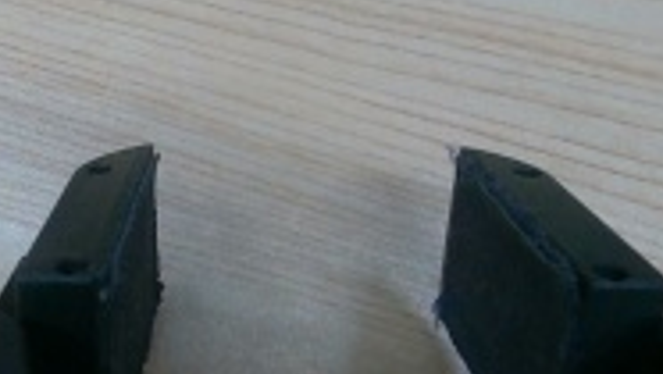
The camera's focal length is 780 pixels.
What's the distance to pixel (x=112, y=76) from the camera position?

13.0 centimetres.

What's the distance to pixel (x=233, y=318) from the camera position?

11.3 centimetres.

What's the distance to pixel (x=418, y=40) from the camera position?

14.6 centimetres.

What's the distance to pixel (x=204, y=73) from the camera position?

13.4 centimetres.

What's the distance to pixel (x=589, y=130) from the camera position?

14.2 centimetres.

